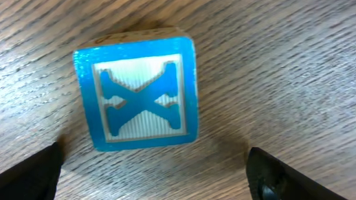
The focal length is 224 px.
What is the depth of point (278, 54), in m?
0.084
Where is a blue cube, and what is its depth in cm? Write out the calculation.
Location: (136, 93)
Edges: (82, 96), (196, 83)
Size in pixels = √((196 − 82)² + (96 − 83)²) = 115 px
Physical size ≈ 2.9 cm
Distance = focal length × physical size / size in pixels = 224 × 2.9 / 115 = 5.6 cm
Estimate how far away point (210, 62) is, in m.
0.085
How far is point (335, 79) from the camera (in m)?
0.087
